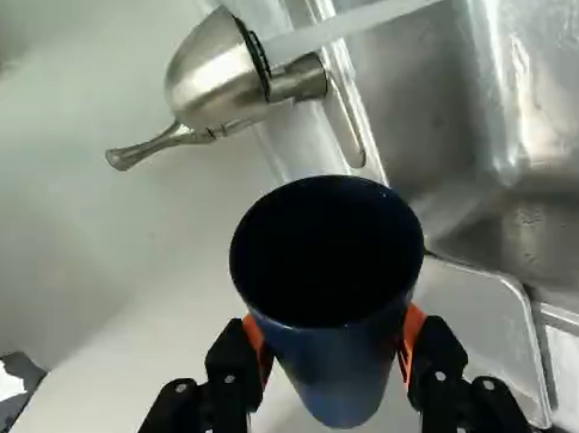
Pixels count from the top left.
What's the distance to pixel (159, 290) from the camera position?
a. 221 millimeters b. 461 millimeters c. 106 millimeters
b
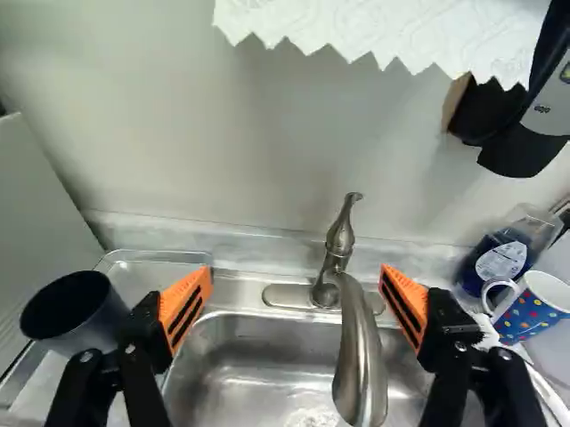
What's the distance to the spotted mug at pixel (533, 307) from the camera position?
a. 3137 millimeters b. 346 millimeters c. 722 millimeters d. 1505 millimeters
b
